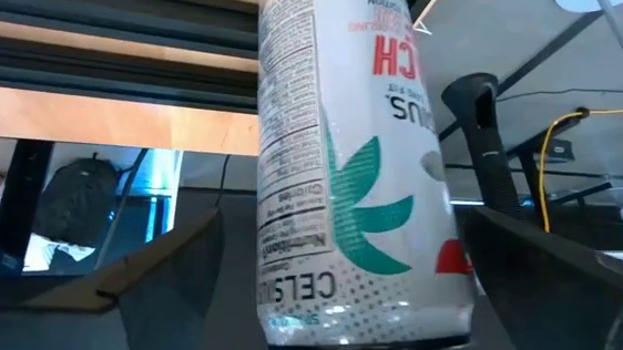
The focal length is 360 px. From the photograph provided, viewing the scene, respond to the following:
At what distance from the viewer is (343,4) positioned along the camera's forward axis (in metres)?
0.107

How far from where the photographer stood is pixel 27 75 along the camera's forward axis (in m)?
0.198

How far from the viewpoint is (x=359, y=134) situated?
9.0cm

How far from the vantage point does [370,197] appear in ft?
0.274

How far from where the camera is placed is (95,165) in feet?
7.893

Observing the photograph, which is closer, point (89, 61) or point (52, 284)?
point (89, 61)

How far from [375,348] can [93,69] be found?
0.696 feet

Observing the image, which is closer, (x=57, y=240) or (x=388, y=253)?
(x=388, y=253)

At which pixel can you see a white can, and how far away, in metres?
(357, 166), 0.087 metres

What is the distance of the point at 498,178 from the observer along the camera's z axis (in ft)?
5.134

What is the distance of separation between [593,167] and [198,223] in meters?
3.336

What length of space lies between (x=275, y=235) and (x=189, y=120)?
0.695ft

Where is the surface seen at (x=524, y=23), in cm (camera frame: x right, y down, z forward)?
(76.4, -54.2, 128.3)

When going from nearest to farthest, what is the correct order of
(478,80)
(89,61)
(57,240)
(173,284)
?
(173,284) < (89,61) < (478,80) < (57,240)

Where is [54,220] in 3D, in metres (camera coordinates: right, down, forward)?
(-1.600, 0.287, 2.238)

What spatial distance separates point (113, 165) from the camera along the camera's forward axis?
247.1 centimetres

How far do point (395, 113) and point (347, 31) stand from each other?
2.9 centimetres

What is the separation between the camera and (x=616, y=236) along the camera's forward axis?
2825mm
